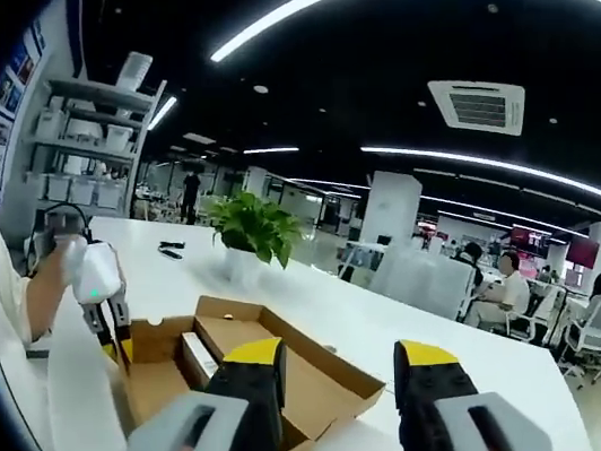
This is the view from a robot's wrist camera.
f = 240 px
Q: Need the farther of the surface at (364,139) and the surface at (245,285) from the camera.
A: surface at (364,139)
Q: Need the farther of the surface at (296,324) and the surface at (321,239) from the camera.
A: surface at (321,239)
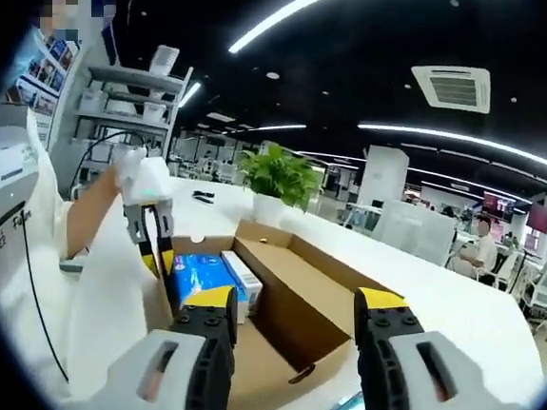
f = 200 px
Q: Need the farther of the surface at (274,54) and the surface at (414,290) from the camera.
A: surface at (274,54)
Q: Need the farther of the surface at (278,357) and the surface at (367,189) from the camera.
A: surface at (367,189)
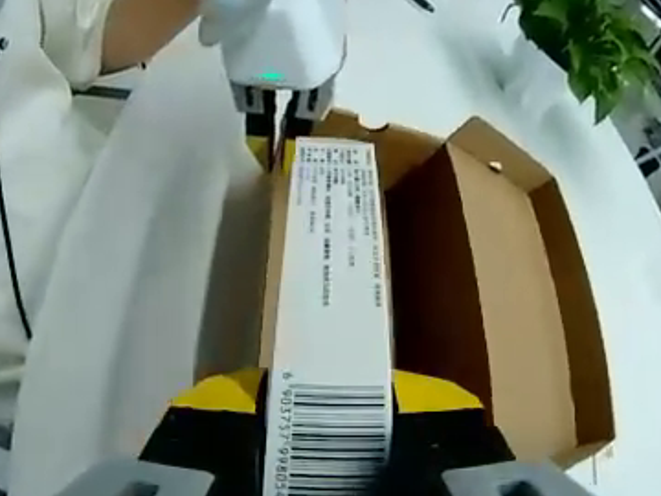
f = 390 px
Q: Need the farther of the surface at (314,304) and the surface at (133,302) from the camera.
A: surface at (133,302)
Q: Need the farther of the surface at (412,153) and the surface at (302,131) from the camera.
A: surface at (412,153)
